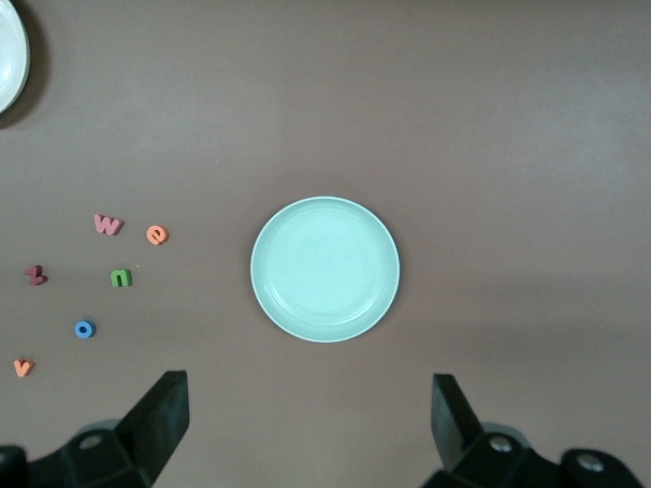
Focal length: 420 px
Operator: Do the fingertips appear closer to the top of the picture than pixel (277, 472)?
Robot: yes
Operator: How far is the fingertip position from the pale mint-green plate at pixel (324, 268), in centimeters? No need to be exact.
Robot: 41cm
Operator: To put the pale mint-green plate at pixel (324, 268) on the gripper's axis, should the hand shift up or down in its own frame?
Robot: down
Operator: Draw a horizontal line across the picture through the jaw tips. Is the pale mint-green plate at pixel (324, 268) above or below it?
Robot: above
